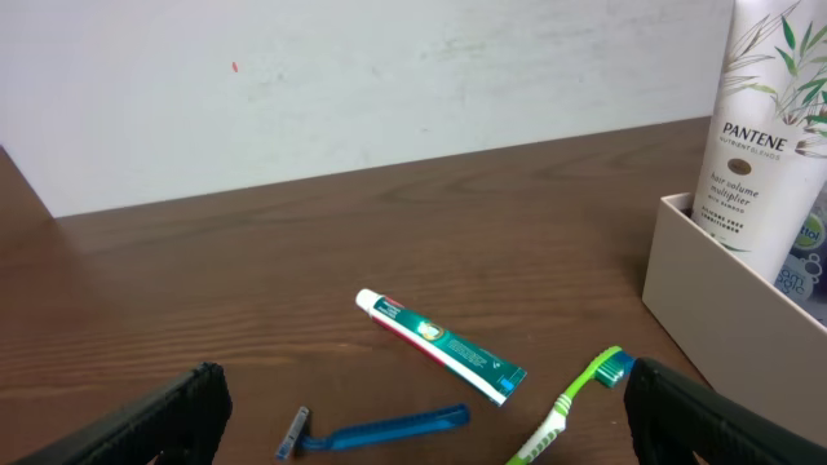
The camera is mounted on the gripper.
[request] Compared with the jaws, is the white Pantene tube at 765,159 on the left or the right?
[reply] right
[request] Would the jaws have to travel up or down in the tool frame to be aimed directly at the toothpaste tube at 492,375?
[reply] down
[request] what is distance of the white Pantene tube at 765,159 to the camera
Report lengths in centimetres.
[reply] 20.9 centimeters
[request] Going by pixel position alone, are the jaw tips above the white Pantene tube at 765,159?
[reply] no
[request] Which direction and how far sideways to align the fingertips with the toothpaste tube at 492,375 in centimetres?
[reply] right: 5.1 centimeters
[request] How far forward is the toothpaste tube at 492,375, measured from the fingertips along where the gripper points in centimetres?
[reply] 13.6 centimeters
